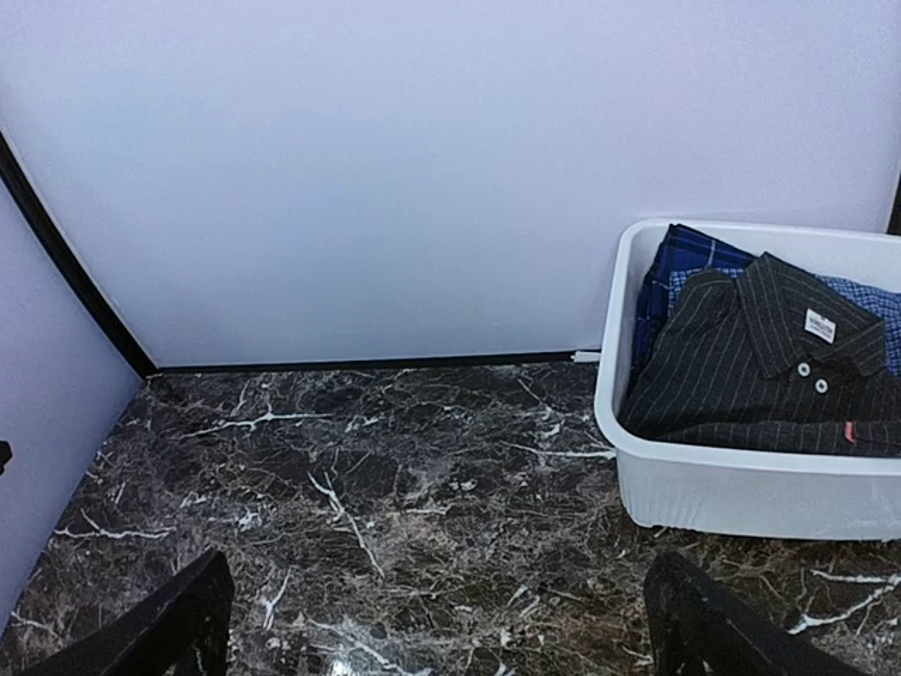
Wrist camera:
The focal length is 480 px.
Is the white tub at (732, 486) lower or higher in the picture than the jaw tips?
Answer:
higher
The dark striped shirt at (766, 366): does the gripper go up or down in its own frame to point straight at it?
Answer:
down
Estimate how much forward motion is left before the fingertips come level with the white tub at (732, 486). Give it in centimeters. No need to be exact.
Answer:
14 centimeters
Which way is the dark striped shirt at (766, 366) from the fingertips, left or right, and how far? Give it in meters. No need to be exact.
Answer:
right 0.28 meters
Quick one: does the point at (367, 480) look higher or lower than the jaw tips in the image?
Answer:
higher
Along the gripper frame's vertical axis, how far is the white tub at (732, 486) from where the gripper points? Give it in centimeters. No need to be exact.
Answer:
down 12 centimeters
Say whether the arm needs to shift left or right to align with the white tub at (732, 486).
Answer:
right
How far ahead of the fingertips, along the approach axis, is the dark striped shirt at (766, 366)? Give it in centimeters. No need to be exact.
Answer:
24 centimeters
